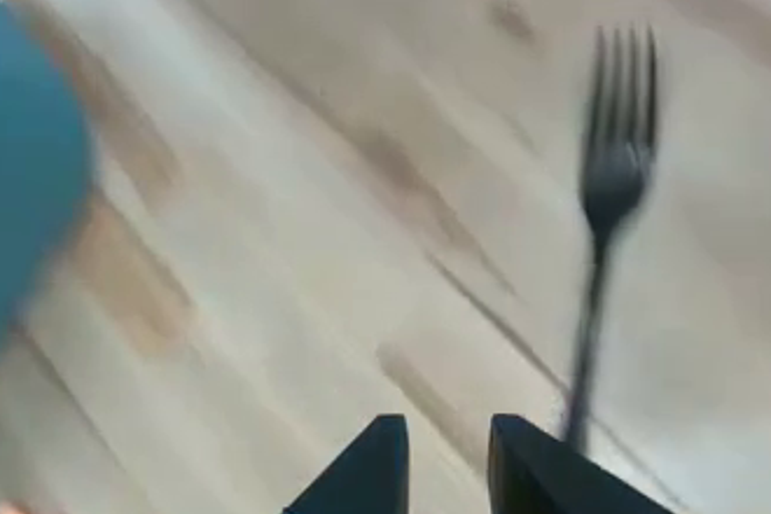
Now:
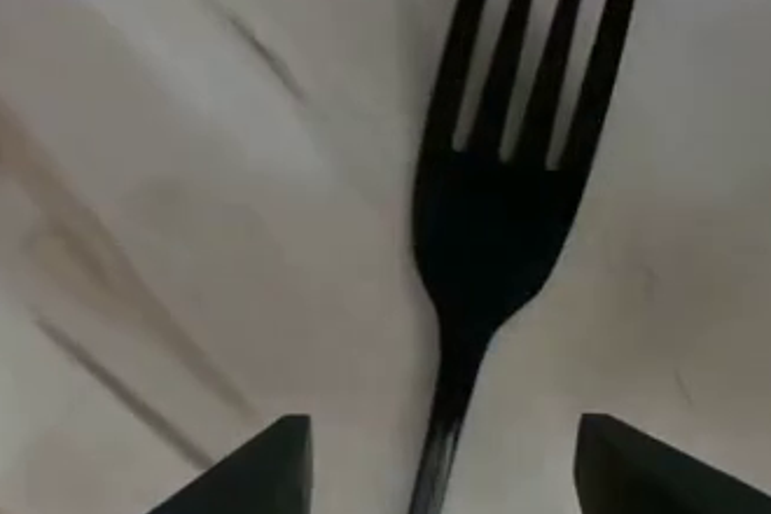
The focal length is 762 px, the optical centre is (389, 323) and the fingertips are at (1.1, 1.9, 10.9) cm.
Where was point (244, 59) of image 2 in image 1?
[518, 145]
